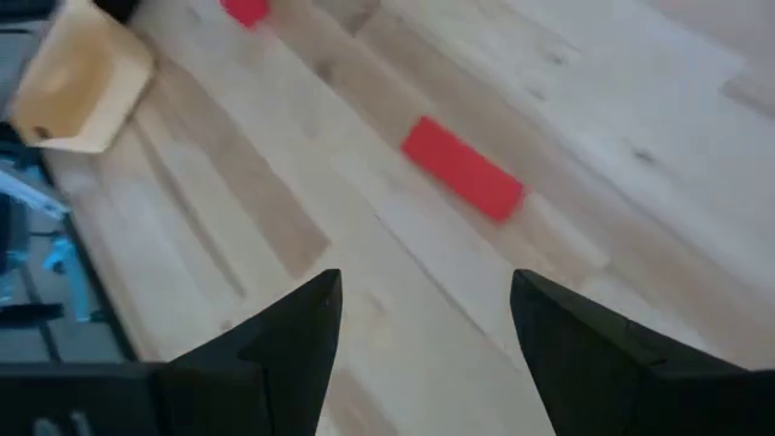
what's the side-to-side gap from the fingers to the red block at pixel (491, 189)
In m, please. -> 0.054 meters to the right to line up with the red block at pixel (491, 189).
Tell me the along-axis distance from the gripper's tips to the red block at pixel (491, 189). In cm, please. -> 15.1 centimeters more.
